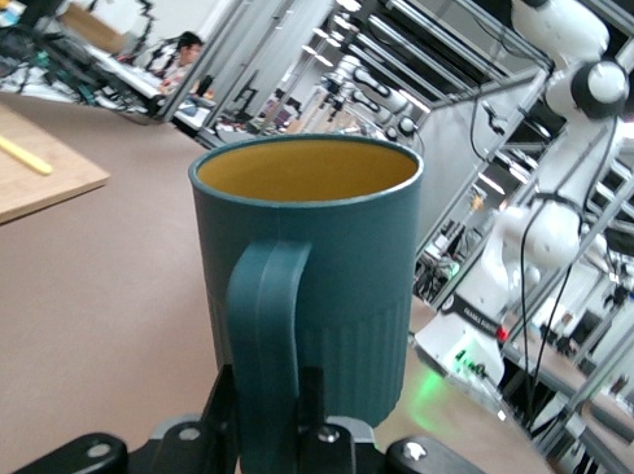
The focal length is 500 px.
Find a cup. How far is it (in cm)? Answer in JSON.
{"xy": [306, 218], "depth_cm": 13.5}
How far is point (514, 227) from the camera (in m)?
1.03
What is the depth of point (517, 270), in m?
1.02
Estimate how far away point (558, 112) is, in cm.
104.2
